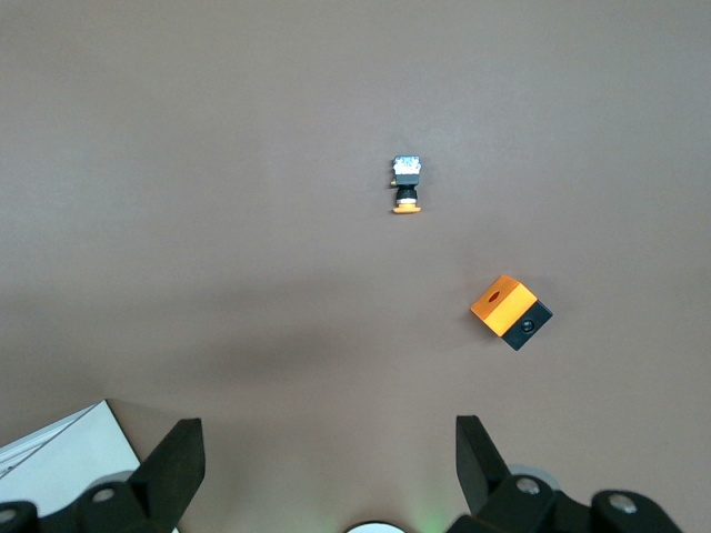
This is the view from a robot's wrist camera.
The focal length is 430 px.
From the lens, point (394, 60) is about 592 millimeters away.
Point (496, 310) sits 572 millimeters from the camera.
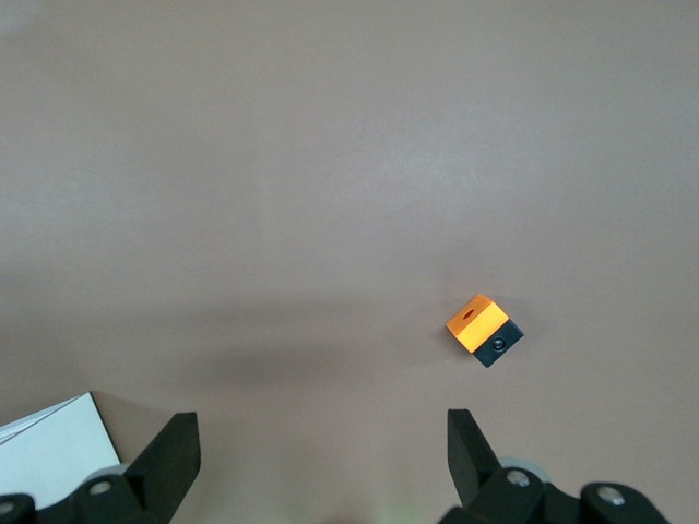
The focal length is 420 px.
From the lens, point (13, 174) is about 651 millimeters away.
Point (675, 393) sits 654 millimeters from the camera.
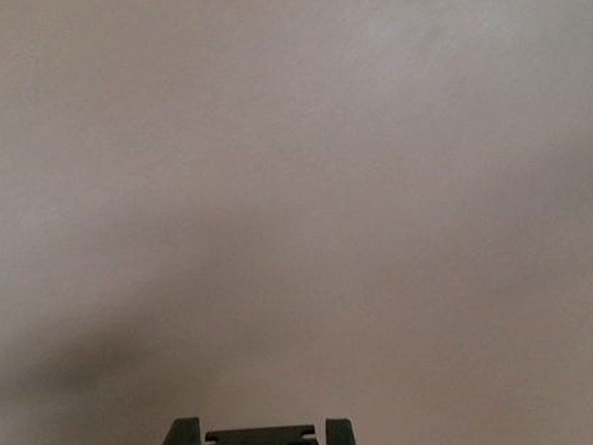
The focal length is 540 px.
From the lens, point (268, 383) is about 449 millimeters away.
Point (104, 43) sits 397 millimeters from the camera.
